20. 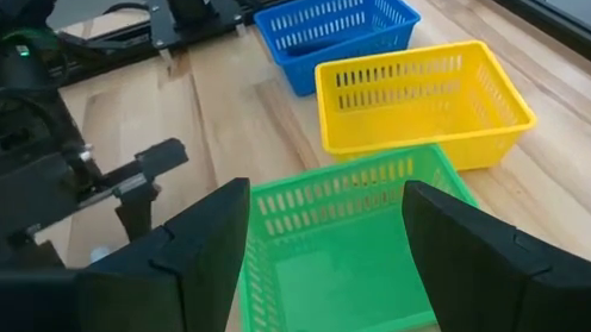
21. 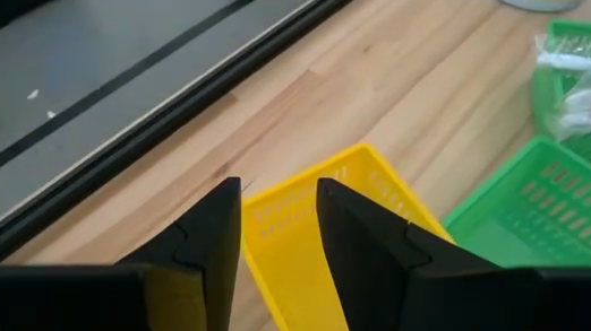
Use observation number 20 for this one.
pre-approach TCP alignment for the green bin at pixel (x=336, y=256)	Right by 0.7 in, down by 5.3 in.
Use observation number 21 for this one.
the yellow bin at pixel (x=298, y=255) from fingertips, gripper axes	Right by 1.1 in, down by 4.8 in, forward by 5.1 in.
